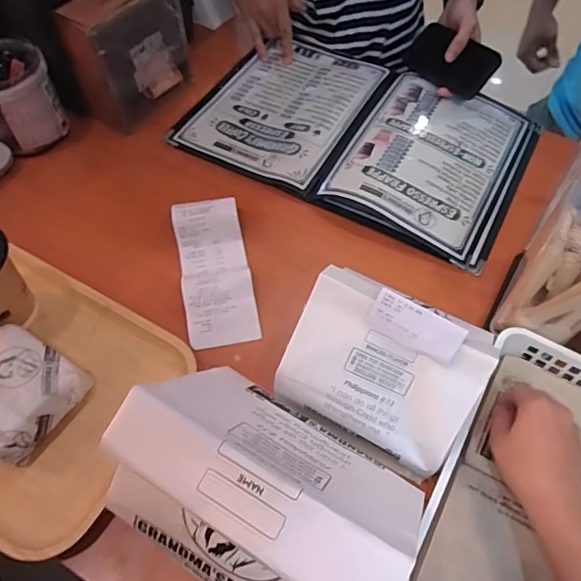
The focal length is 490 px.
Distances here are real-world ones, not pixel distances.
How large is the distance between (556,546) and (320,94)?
2.167ft

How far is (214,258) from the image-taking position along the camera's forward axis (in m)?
0.604

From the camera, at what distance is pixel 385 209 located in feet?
2.026

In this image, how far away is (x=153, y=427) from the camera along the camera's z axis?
0.322 m

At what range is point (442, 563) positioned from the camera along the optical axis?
0.406 metres

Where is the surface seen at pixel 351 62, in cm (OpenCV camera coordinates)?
(9.9, -36.7, 80.0)

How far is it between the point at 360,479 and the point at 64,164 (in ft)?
1.860

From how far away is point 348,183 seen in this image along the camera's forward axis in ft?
2.086

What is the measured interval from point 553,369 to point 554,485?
168 millimetres

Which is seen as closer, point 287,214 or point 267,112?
point 287,214

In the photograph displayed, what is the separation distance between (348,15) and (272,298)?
1.772 ft

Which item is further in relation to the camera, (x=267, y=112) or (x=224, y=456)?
(x=267, y=112)

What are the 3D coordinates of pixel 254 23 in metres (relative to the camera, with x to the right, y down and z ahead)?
(-0.054, -0.412, 0.778)

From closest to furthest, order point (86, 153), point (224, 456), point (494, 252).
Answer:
point (224, 456)
point (494, 252)
point (86, 153)

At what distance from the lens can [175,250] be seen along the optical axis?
61.0cm

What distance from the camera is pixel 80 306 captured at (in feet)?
1.818

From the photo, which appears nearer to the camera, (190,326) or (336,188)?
(190,326)

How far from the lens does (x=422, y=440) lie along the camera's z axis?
413 millimetres

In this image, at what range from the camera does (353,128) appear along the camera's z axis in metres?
0.701

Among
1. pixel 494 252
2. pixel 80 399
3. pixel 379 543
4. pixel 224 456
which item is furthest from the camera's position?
pixel 494 252

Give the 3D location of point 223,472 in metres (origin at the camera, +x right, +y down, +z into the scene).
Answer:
(-0.042, 0.116, 0.308)

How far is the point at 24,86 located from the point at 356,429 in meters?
0.569

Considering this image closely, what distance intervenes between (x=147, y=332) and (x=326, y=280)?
21.3cm
